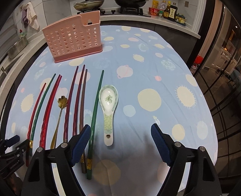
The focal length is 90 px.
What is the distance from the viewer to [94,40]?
0.250 metres

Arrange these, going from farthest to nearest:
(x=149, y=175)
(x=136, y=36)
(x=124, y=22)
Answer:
(x=124, y=22) → (x=136, y=36) → (x=149, y=175)

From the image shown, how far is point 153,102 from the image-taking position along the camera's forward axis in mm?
188

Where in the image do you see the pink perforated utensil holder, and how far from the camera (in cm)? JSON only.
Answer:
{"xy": [72, 43], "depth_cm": 23.0}

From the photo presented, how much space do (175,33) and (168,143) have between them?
37.37 inches

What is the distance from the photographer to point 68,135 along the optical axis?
146mm

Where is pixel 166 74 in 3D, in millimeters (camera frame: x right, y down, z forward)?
(130, -68, 237)

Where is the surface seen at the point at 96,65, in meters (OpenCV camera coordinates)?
(-0.066, -0.090, 0.246)

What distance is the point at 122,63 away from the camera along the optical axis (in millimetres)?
251

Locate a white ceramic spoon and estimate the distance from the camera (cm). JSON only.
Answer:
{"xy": [108, 102], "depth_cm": 17.8}

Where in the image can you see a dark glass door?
(219,90)

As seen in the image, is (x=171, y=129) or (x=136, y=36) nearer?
(x=171, y=129)

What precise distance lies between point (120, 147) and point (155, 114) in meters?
0.089

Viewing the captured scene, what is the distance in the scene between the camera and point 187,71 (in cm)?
25.7

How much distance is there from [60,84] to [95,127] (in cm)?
15.5

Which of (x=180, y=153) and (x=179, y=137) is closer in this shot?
(x=180, y=153)

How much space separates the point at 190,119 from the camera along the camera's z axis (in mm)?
167

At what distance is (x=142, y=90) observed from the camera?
203 mm

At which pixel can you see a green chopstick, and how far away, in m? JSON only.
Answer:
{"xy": [96, 105], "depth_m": 0.181}

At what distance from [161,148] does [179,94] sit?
170 millimetres

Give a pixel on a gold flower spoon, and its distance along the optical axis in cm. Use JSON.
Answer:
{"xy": [62, 102], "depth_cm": 17.3}

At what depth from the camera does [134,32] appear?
1.321 ft
